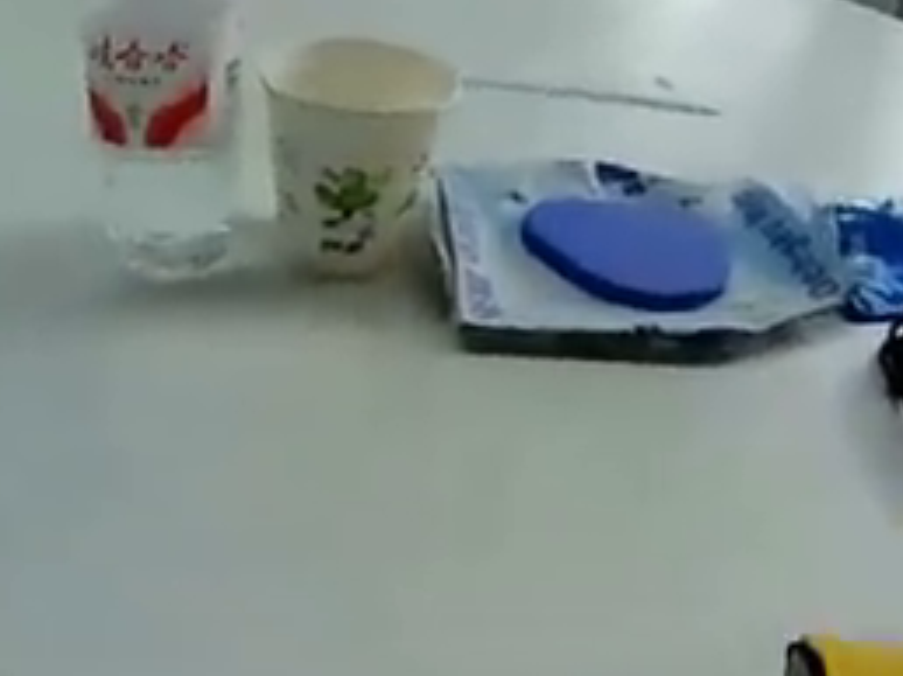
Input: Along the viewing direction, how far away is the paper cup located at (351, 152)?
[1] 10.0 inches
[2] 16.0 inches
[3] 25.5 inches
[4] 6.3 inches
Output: [1] 10.0 inches
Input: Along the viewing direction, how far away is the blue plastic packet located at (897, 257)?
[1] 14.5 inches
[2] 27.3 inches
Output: [1] 14.5 inches
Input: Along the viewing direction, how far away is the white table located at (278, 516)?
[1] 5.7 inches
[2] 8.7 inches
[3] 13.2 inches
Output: [2] 8.7 inches
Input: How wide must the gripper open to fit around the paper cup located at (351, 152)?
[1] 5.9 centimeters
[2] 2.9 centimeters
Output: [1] 5.9 centimeters
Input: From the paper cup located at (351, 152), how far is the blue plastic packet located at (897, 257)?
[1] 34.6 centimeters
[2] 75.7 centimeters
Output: [1] 34.6 centimeters
